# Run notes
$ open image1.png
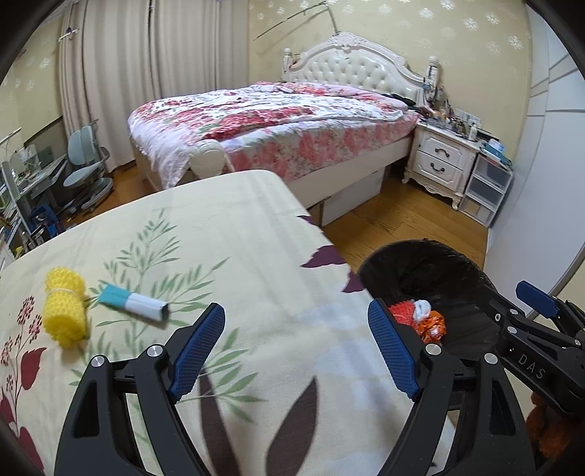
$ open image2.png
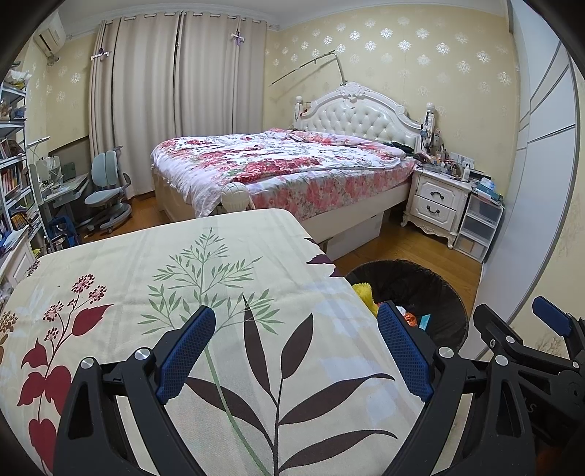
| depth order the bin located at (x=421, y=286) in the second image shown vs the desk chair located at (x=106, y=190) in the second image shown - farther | The desk chair. |
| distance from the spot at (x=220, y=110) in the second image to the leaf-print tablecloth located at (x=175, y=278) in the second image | 3.039 metres. |
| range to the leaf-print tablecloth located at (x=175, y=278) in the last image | 0.297 metres. |
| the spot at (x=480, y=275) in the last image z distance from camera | 1.251 metres. |
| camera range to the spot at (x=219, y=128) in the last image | 2.650 metres. |
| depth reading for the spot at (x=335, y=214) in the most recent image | 1.115 metres. |
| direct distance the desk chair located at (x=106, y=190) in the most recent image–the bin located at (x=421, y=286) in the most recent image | 2.641 metres. |
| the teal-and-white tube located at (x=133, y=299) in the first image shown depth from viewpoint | 0.155 metres. |
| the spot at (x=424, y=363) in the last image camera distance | 0.063 metres. |
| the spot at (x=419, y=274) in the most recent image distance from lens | 0.449 metres. |
